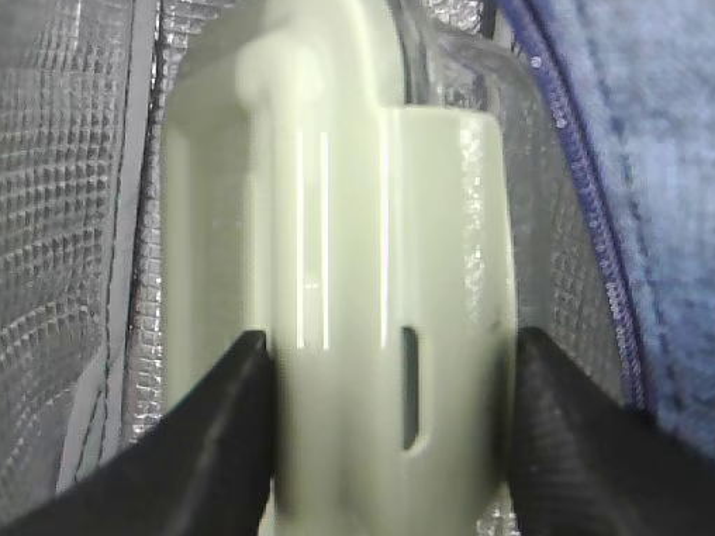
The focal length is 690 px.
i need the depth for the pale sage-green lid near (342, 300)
~102 mm
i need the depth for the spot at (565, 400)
~93 mm
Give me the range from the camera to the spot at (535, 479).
~103 mm
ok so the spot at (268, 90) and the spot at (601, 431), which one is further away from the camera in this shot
The spot at (268, 90)
